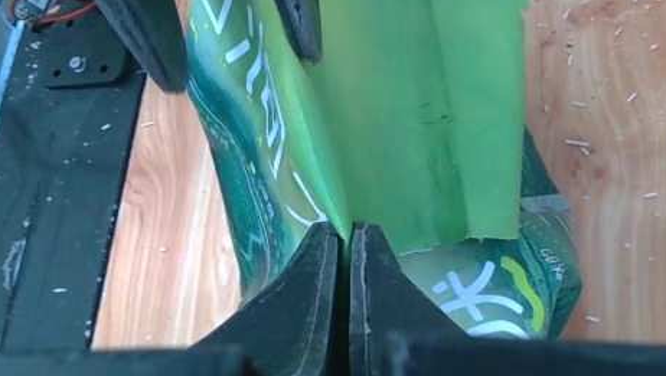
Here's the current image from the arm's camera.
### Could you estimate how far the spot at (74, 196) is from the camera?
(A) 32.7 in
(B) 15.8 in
B

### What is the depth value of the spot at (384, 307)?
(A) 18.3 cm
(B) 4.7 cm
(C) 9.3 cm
C

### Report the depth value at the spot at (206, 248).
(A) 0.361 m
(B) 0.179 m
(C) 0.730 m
A

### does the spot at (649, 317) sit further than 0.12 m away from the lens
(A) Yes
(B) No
A

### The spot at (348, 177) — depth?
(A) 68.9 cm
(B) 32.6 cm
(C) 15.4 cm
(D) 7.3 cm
C

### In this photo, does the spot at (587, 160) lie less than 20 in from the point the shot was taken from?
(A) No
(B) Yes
B

